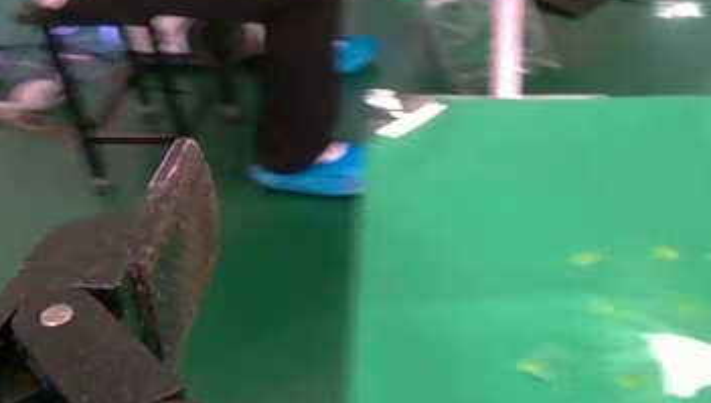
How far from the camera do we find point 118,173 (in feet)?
6.237

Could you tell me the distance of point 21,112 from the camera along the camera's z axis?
2105mm

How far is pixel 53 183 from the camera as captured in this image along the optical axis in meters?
1.904

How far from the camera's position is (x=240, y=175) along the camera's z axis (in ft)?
6.103

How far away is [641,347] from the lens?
65.7 cm

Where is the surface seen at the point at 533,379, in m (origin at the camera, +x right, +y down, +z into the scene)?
(0.129, 0.127, 0.641)

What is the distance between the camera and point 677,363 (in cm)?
64.2

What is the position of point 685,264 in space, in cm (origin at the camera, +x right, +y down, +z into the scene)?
(27.5, 5.2, 72.0)

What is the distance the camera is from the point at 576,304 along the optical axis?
2.284ft

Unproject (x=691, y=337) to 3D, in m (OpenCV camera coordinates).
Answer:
(0.255, 0.102, 0.659)

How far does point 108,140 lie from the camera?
6.341 feet

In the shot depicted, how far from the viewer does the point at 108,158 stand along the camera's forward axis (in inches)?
76.59

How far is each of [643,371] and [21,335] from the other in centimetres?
60.2
